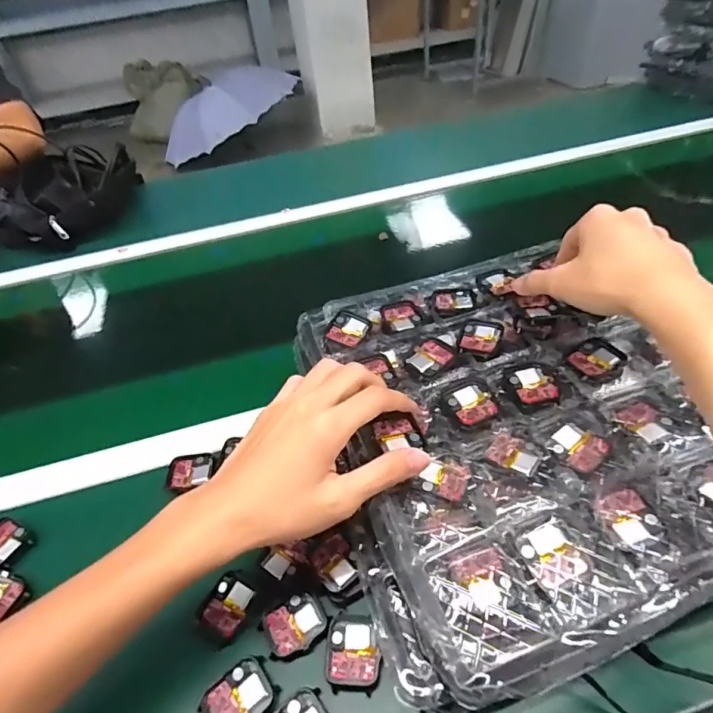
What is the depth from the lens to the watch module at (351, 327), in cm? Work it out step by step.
Opposite edges: (330, 322), (365, 338)
True size across the line of sight ≈ 3.7 cm
Size in pixels = √((365 - 330)² + (338 - 322)²) = 38 px
Focal length ≈ 470 px
Distance from the camera = focal length · true size / size in pixels = 470 · 3.7 / 38 = 45.8 cm
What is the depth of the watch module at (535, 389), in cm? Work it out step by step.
Opposite edges: (504, 388), (559, 388)
True size across the line of sight ≈ 4.4 cm
Size in pixels = 559 - 504 = 55 px
Distance from the camera = focal length · true size / size in pixels = 470 · 4.4 / 55 = 37.6 cm
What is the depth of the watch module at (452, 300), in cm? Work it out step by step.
Opposite edges: (433, 302), (475, 299)
True size across the line of sight ≈ 4.3 cm
Size in pixels = √((475 - 433)² + (302 - 299)²) = 42 px
Distance from the camera = focal length · true size / size in pixels = 470 · 4.3 / 42 = 48.1 cm
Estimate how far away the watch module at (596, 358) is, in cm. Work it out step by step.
Opposite edges: (581, 374), (611, 344)
True size across the line of sight ≈ 3.5 cm
Size in pixels = √((611 - 581)² + (374 - 344)²) = 42 px
Distance from the camera = focal length · true size / size in pixels = 470 · 3.5 / 42 = 39.2 cm
